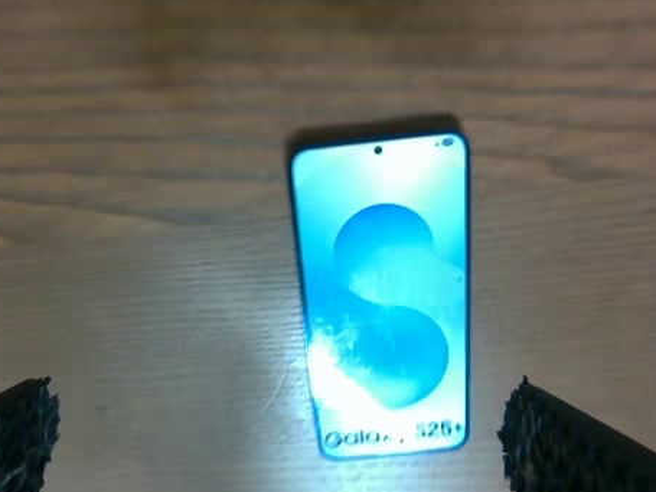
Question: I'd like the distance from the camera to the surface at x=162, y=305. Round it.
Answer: 0.21 m

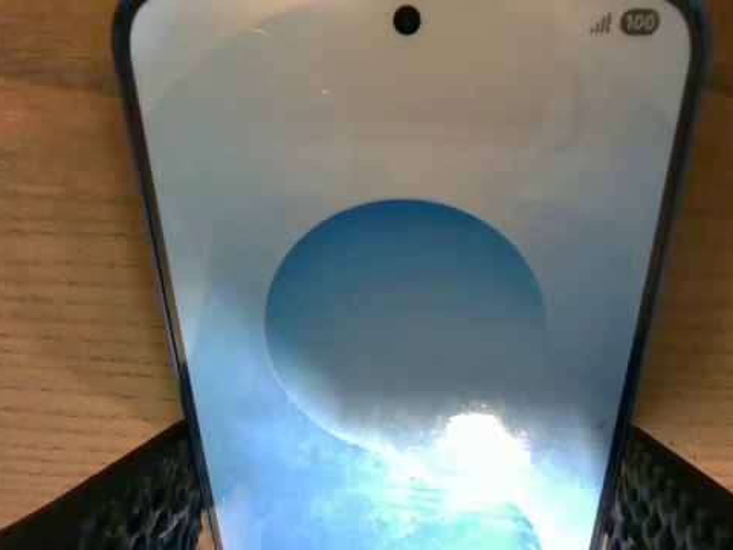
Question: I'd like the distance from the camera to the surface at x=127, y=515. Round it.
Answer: 0.07 m

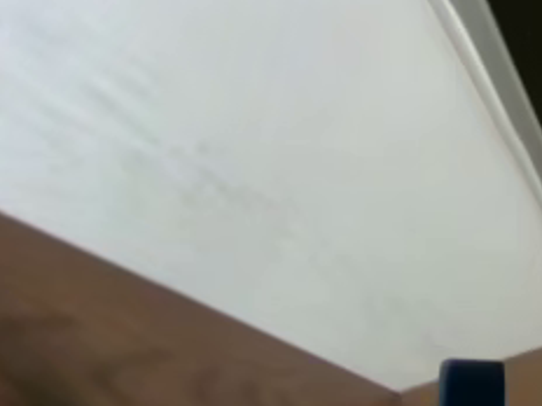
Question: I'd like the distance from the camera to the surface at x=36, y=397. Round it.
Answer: 0.59 m

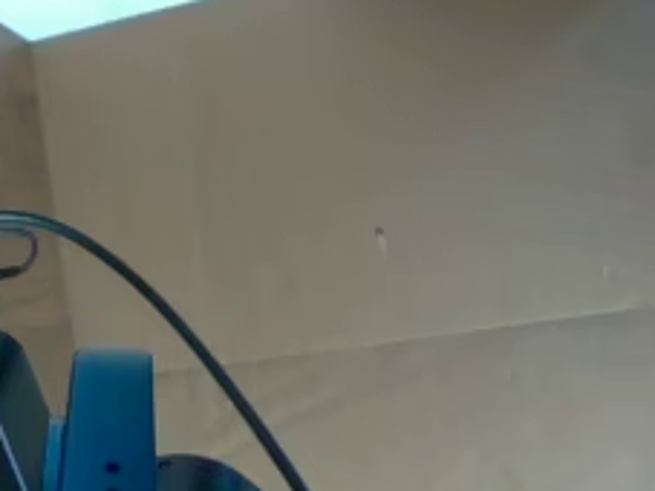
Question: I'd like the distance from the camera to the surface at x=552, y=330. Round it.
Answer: 1.00 m

